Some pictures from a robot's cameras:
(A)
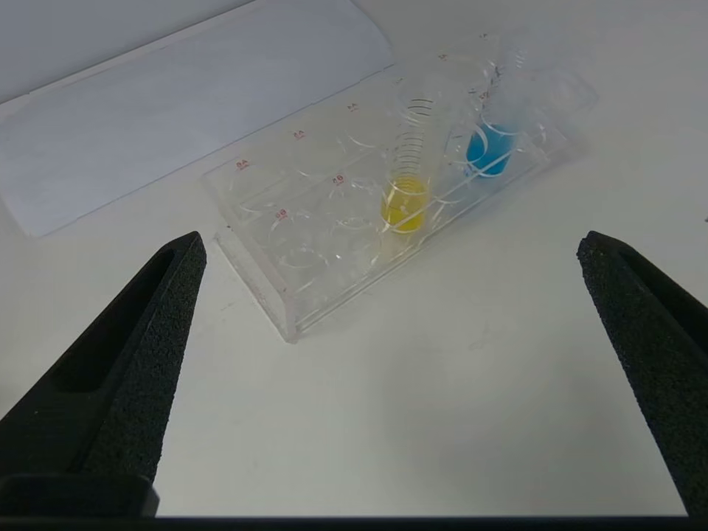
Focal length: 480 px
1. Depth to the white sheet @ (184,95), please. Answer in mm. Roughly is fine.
350
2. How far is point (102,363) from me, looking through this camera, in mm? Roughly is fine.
80
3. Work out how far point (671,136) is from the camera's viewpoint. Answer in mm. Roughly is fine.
388
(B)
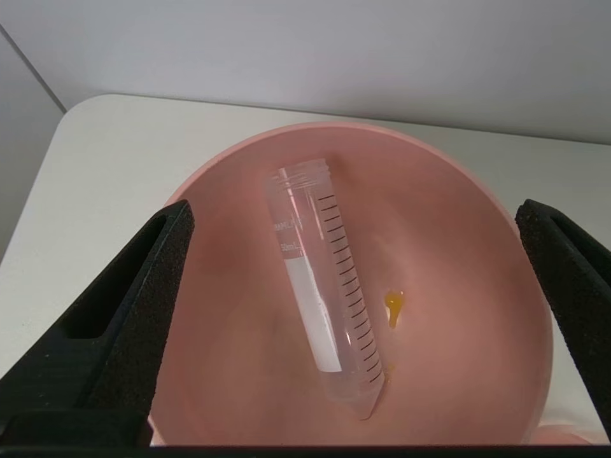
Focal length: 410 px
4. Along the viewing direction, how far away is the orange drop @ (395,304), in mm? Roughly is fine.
210
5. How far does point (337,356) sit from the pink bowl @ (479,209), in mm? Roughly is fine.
84
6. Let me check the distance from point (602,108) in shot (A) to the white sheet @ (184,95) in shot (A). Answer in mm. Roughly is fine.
335
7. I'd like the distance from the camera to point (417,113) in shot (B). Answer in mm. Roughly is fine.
260
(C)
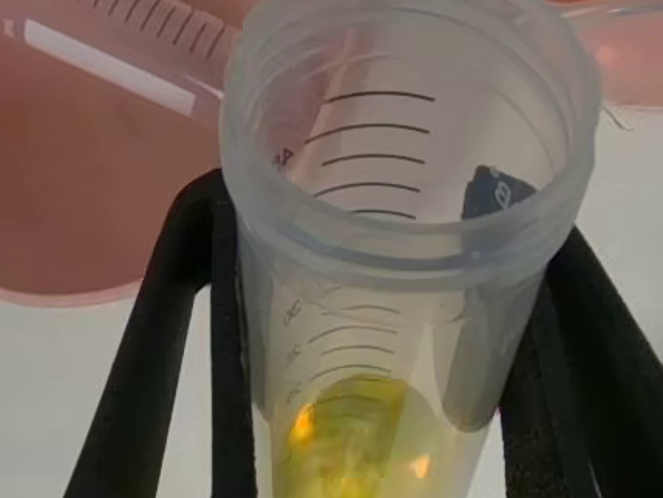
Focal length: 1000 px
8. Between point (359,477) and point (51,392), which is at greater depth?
point (51,392)
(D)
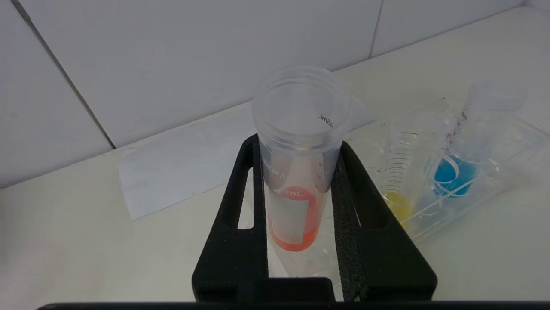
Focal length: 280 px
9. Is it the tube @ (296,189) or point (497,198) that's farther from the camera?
point (497,198)
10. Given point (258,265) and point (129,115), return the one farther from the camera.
point (129,115)
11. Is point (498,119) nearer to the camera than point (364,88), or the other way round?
point (498,119)
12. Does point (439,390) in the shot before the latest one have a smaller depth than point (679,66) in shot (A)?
yes
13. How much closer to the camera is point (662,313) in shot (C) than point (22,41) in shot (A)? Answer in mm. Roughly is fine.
52
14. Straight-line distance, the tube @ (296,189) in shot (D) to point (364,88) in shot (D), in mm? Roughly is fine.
325
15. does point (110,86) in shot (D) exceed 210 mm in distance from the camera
yes
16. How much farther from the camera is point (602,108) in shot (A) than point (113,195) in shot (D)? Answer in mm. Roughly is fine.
101
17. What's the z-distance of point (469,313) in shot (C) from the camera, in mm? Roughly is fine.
96
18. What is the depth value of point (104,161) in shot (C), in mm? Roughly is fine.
305
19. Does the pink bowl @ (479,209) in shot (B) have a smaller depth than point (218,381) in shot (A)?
yes
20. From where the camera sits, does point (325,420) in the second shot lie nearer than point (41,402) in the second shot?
no
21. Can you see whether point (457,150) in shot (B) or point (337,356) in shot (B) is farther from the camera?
point (457,150) in shot (B)
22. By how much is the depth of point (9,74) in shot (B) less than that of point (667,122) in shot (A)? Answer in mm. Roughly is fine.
138
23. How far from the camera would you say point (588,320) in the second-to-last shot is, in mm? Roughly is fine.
99
